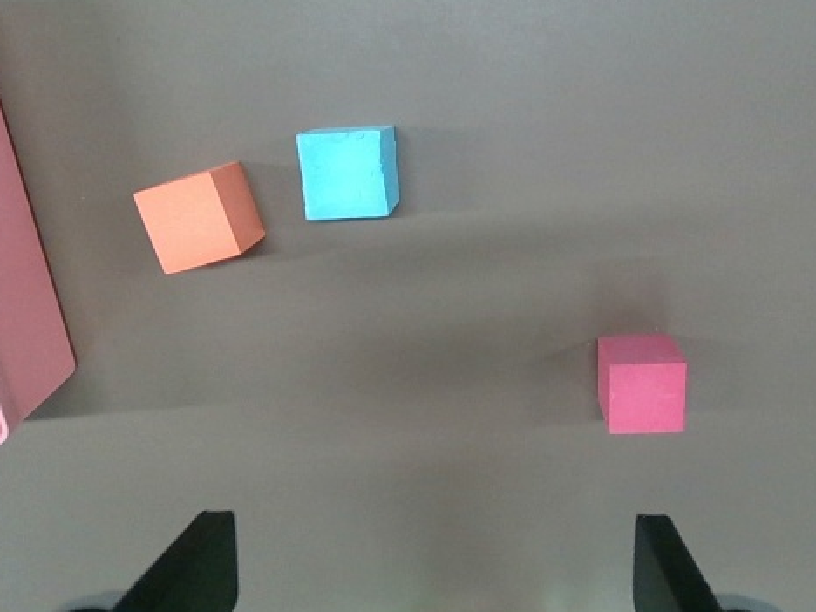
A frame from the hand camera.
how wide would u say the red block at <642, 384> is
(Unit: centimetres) approximately 6.6 cm
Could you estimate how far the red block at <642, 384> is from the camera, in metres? approximately 0.516 m
